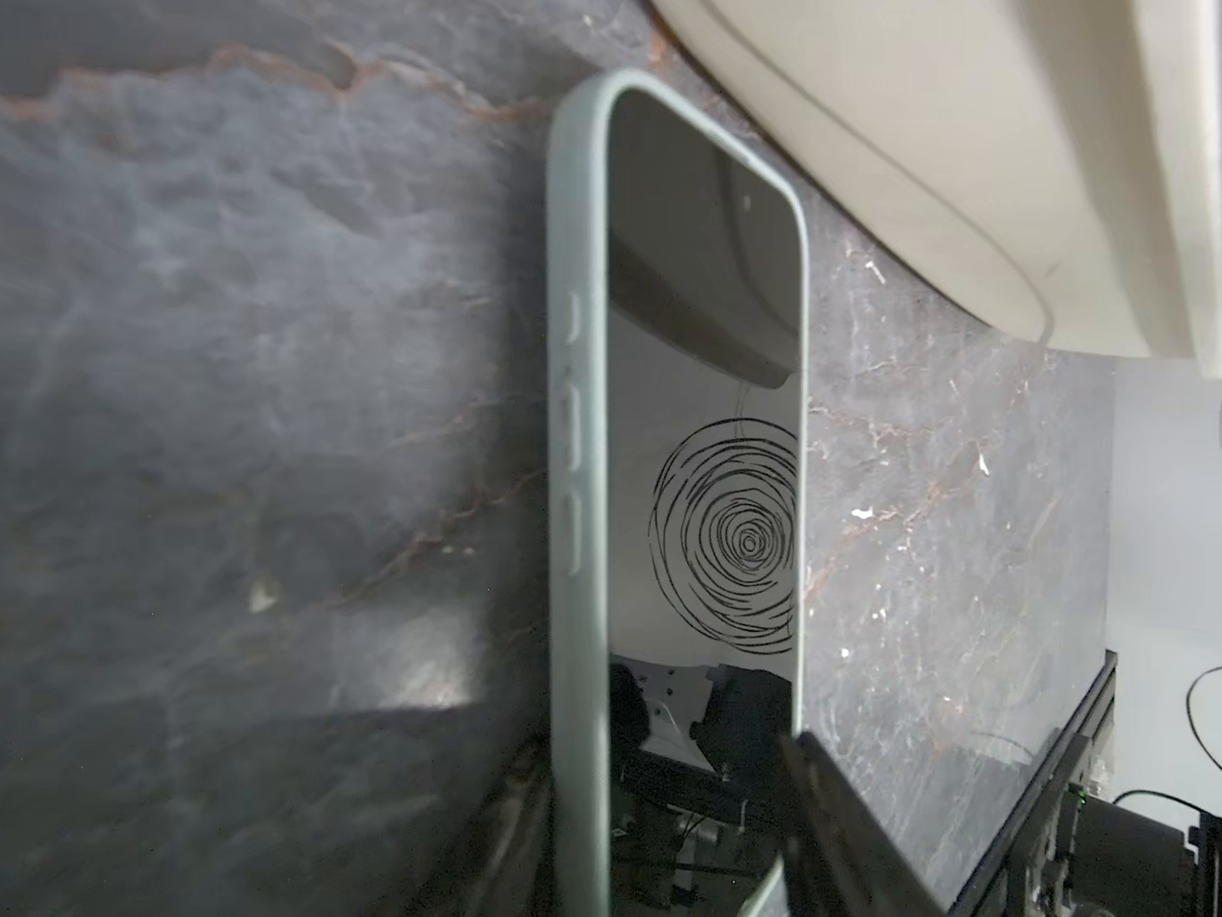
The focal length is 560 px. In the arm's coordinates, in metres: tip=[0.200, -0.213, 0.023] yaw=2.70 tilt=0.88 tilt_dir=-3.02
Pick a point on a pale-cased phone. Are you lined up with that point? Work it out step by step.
Pale-cased phone: pixel (703, 497)
Where the gripper would land, going straight down: (637, 739)
Error right in the picture ≈ 0.021 m
Error up in the picture ≈ 0.038 m
Picture right, in the arm's axes = (cos(yaw), sin(yaw)) = (cos(2.70), sin(2.70)) = (-0.904, 0.427)
Picture up, in the arm's axes = (-sin(yaw), cos(yaw)) = (-0.427, -0.904)
Move = error right × picture right + error up × picture up = 0.021 × (-0.904, 0.427) + 0.038 × (-0.427, -0.904) = (-0.035, -0.025) m
New position = tip + move = (0.200, -0.213) + (-0.035, -0.025) = (0.165, -0.238) m
Length of the move = √((-0.035)² + (-0.025)²) = 0.043 m
Lined up (within 0.02 m)? 0.043 ≥ 0.02, so no
